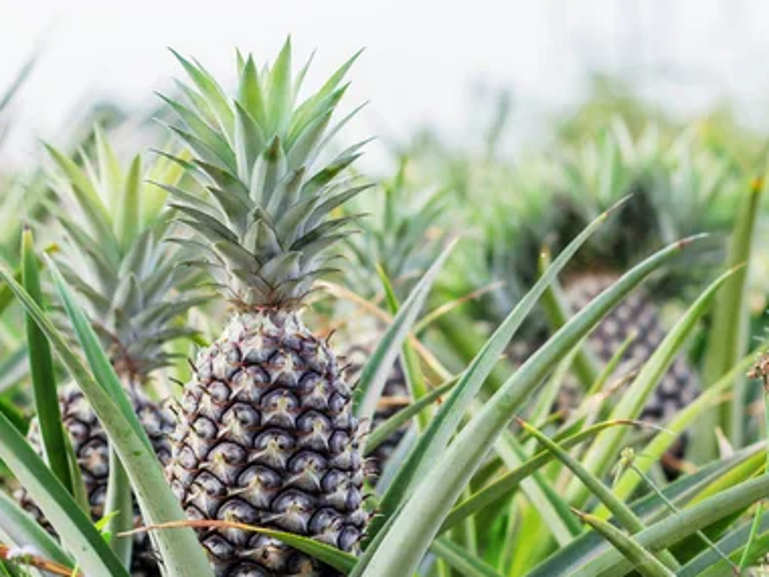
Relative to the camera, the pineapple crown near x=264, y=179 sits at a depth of 0.928 metres.
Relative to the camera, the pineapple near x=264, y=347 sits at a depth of 0.932 metres.
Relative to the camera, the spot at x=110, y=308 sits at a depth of 1.079 metres.
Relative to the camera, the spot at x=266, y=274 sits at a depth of 0.941 metres.
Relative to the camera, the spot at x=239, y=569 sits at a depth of 0.929 metres.
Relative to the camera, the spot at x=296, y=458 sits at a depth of 0.922 metres.
